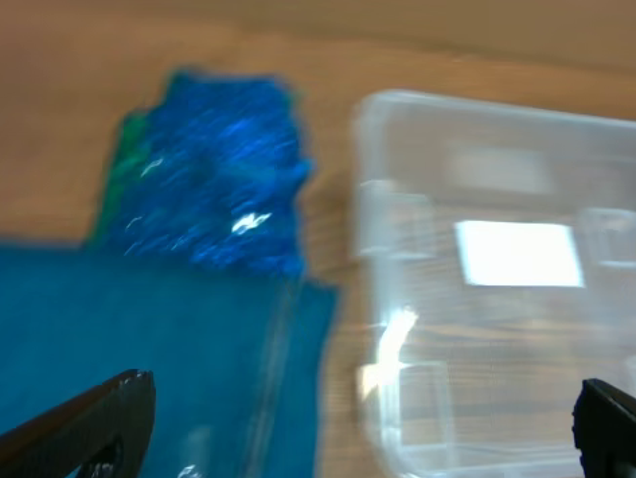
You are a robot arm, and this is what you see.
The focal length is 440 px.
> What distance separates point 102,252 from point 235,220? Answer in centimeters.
10.7 centimeters
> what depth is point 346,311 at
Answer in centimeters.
39.9 centimeters
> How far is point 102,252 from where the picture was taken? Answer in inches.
14.5 inches
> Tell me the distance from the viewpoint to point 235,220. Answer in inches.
15.1 inches
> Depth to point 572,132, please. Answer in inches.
14.2 inches
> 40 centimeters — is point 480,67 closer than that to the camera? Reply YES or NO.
NO
